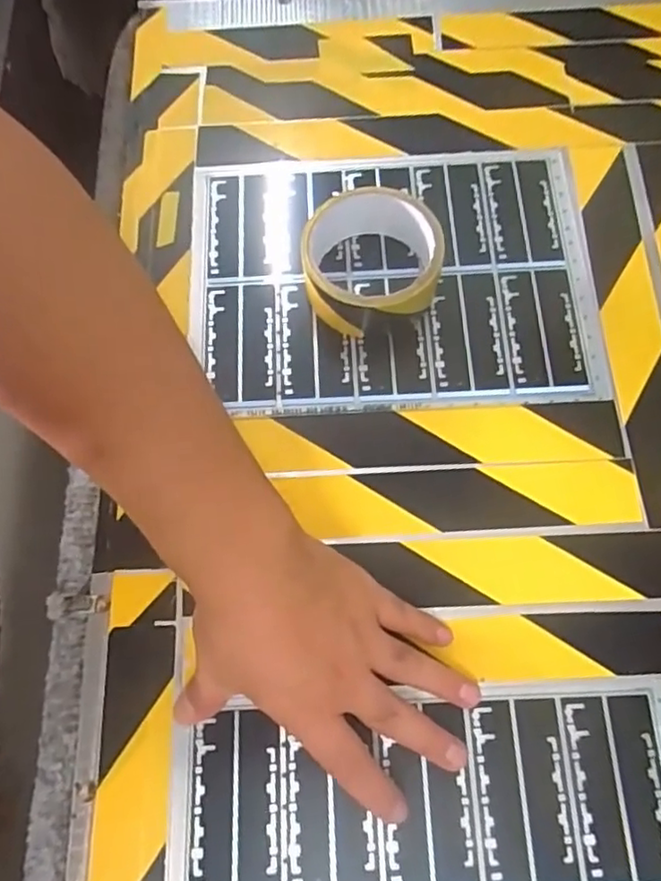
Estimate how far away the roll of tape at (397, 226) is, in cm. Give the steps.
Edges: (360, 188), (360, 337)
True size: about 9.8 cm
Size in pixels = 337 - 188 = 149 px
Focal length: about 640 px
Distance from the camera = focal length * true size / size in pixels = 640 * 9.8 / 149 = 42.1 cm
